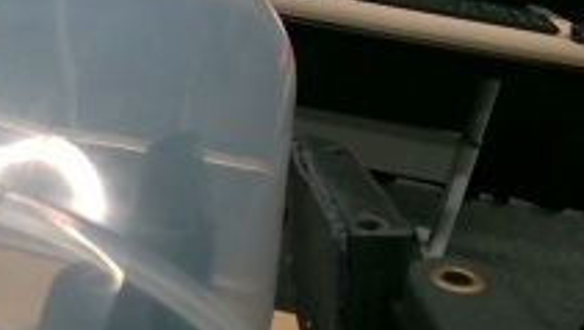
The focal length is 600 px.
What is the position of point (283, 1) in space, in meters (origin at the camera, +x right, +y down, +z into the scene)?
(-0.021, -0.329, 1.212)

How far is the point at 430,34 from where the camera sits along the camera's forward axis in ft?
3.713

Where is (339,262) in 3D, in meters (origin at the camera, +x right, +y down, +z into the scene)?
(0.006, 0.012, 0.080)

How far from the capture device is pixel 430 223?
2.022 m

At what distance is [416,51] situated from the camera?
109.8 centimetres

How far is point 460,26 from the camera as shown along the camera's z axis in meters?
1.253

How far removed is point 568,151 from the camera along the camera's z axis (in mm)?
2225

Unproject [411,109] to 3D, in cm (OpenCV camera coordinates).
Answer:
(37.7, -18.3, 204.9)

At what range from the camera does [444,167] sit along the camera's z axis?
178.0 cm

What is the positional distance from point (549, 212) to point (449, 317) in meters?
2.431

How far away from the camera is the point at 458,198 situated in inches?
69.41

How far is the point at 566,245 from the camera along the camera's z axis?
212.4 centimetres

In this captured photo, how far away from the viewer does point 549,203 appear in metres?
2.315
